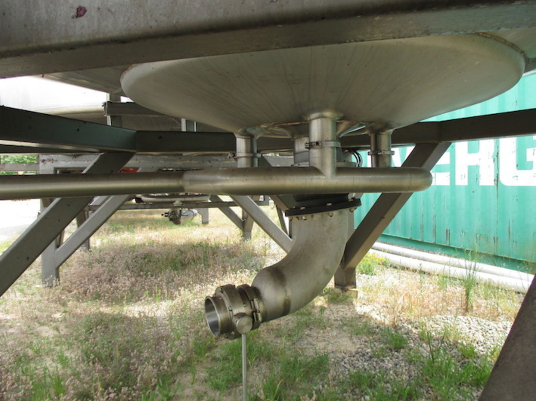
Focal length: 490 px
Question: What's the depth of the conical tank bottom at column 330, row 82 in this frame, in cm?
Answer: 187 centimetres

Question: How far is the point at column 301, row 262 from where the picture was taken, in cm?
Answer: 258 centimetres

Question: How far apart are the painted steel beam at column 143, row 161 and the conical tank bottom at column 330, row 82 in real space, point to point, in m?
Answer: 3.27 metres

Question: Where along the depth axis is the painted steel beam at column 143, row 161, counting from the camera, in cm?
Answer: 480 centimetres

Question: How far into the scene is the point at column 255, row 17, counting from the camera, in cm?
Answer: 132 centimetres

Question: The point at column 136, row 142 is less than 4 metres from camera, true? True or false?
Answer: True

